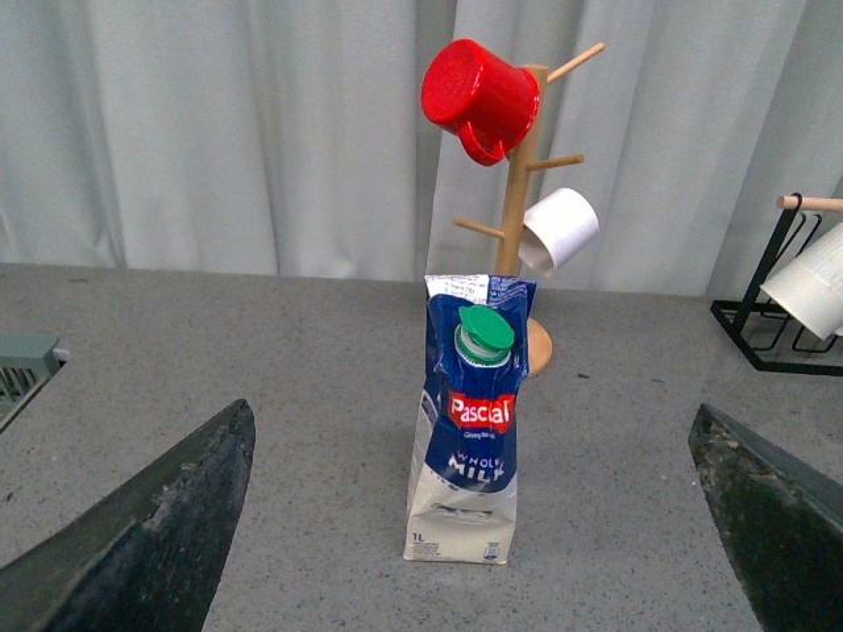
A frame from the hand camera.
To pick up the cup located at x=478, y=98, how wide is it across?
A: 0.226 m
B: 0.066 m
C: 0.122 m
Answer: B
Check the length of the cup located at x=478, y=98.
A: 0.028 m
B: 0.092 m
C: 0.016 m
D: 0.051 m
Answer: B
